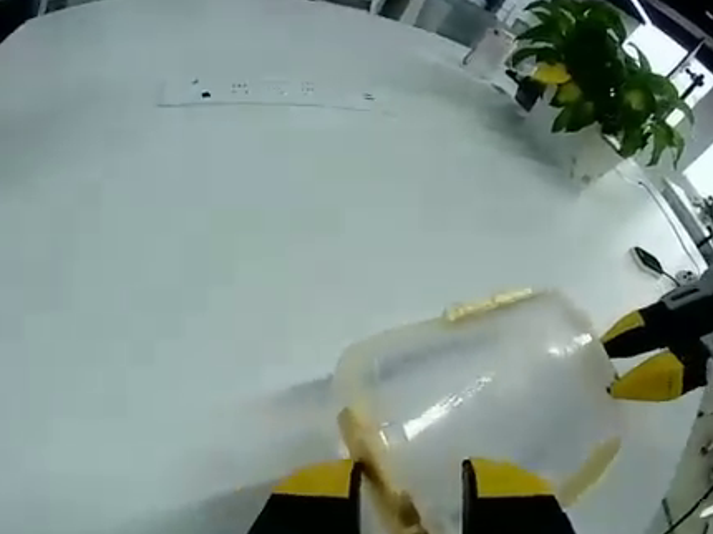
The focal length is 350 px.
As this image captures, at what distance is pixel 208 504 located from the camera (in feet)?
0.433

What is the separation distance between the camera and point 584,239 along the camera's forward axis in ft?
1.426

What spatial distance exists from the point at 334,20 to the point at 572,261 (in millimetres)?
682

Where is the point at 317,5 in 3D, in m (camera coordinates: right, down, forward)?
(-0.128, -0.651, 0.695)

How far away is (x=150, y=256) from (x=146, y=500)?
5.66 inches

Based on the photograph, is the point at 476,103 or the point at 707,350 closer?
the point at 707,350

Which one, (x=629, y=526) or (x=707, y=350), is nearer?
(x=707, y=350)

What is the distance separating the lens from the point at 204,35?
0.416m

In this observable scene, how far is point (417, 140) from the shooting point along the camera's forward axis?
1.314 feet

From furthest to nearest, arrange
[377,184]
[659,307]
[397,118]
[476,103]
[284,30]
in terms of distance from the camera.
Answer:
[476,103] > [284,30] > [397,118] > [377,184] > [659,307]

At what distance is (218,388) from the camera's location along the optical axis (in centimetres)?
17.0

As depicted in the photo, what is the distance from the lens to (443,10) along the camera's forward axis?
1561 mm

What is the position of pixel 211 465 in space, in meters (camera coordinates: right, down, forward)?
(-0.077, 0.095, 0.145)

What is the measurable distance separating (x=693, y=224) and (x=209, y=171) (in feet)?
11.616

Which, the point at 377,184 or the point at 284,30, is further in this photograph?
the point at 284,30

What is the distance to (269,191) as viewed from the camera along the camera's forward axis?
0.266 meters

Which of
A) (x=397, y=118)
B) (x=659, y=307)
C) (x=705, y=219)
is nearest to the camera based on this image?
(x=659, y=307)

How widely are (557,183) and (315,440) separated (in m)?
0.556

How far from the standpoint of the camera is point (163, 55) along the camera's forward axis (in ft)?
1.150

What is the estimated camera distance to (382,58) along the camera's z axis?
0.557 meters

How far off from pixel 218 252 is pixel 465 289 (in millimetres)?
192

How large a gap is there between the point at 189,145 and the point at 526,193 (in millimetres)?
412

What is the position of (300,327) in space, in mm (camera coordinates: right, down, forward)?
(-34, 36, 209)
